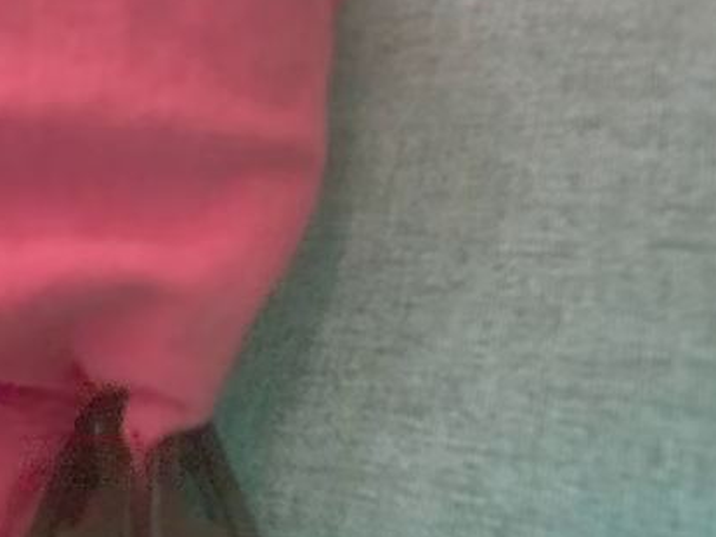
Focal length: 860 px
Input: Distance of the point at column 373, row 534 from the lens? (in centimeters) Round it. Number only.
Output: 9
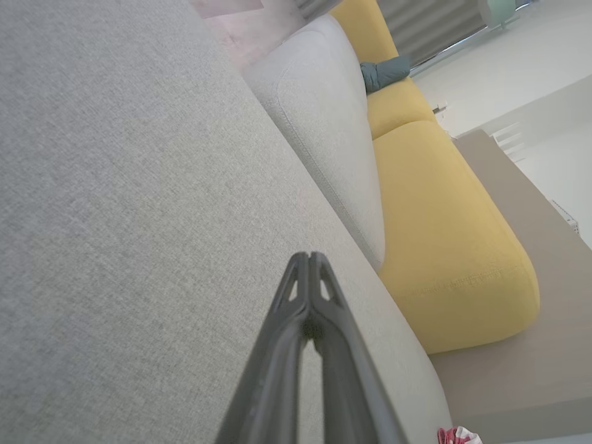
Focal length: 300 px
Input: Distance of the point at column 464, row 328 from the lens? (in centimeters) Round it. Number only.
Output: 79
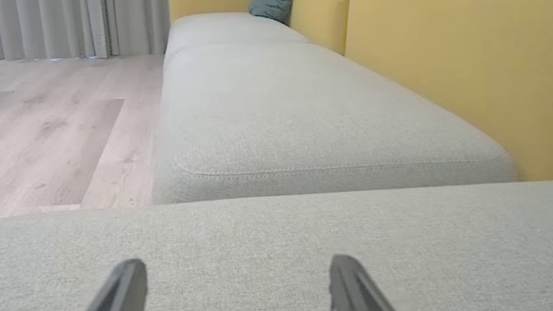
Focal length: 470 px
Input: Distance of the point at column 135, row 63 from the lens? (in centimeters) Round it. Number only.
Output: 335
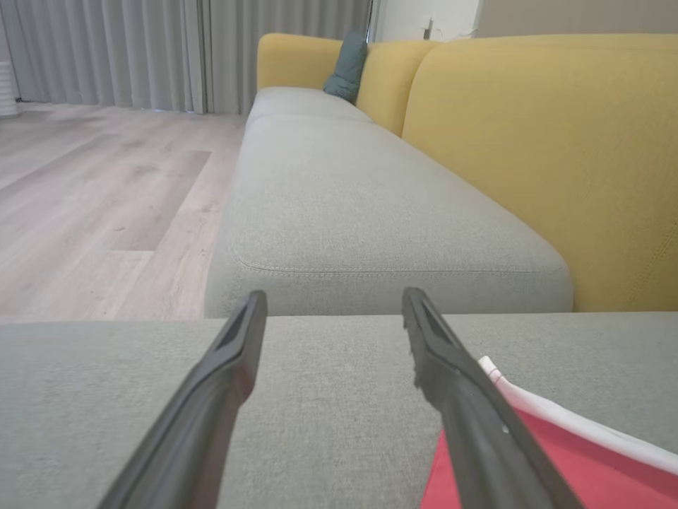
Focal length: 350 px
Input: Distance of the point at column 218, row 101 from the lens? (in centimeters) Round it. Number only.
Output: 322
